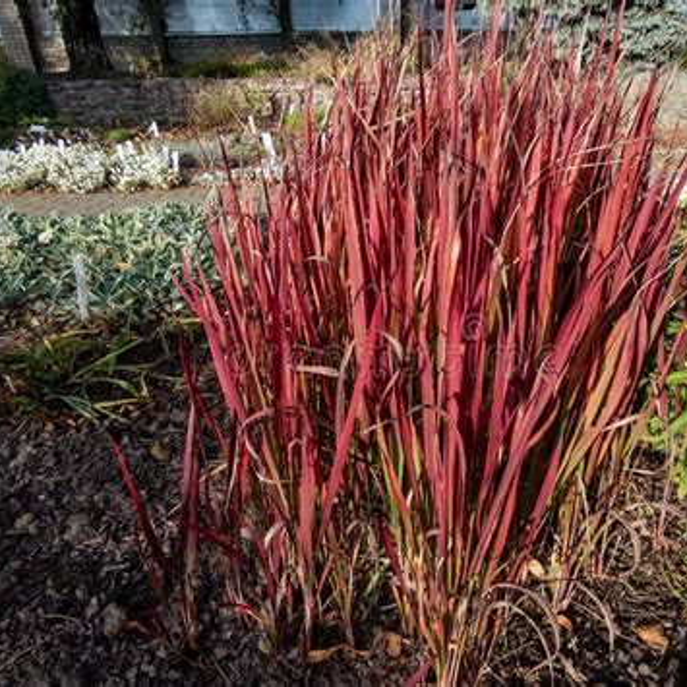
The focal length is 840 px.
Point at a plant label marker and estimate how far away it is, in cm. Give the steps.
Location: (82, 287)
Edges: (80, 254), (84, 320)
Size in pixels = √((84 − 80)² + (320 − 254)²) = 66 px
Real size ≈ 19.1 cm
Depth = focal length × real size ÷ size in pixels = 840 × 19.1 ÷ 66 = 243.1 cm
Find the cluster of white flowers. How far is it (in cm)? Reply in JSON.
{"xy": [72, 169], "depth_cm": 468.1}
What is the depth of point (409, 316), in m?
1.732
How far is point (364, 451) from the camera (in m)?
1.792
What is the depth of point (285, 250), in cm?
174.8
